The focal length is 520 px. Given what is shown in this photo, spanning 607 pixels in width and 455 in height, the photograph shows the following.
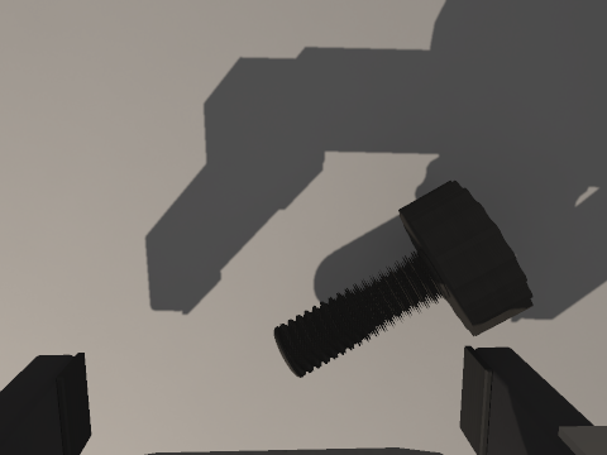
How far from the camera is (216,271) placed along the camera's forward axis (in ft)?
0.521

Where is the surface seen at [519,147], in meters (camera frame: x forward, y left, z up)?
(0.153, -0.062, 0.023)

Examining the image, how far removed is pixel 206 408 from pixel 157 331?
1.20 inches

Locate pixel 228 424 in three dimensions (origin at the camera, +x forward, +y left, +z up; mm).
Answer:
(169, 25, -64)

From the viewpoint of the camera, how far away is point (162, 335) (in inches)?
6.41

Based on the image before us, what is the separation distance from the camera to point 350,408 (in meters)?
0.169

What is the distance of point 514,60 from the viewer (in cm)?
14.8

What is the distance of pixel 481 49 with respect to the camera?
147 mm

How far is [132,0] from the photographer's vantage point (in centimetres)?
14.3

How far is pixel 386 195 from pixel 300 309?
0.143 ft

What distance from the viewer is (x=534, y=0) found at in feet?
0.476

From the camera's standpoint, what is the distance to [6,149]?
0.150 m

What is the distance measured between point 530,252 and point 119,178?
0.410 feet

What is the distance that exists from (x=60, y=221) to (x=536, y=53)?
0.480 feet

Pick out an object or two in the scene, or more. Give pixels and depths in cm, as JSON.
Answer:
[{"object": "bolt", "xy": [459, 260], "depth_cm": 12.2}]
